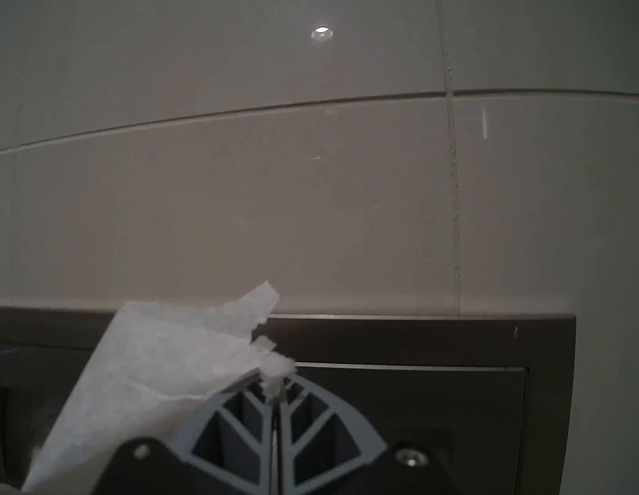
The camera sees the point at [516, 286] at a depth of 20.1 centimeters.
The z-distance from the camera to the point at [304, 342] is 20.5 centimeters.
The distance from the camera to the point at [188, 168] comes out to 22.6 centimeters.
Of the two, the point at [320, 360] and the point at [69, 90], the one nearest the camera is the point at [320, 360].
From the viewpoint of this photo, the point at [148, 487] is 5.8 centimeters away.
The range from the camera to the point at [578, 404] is 19.0 centimeters.
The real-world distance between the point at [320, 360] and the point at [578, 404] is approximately 14.1 centimeters.
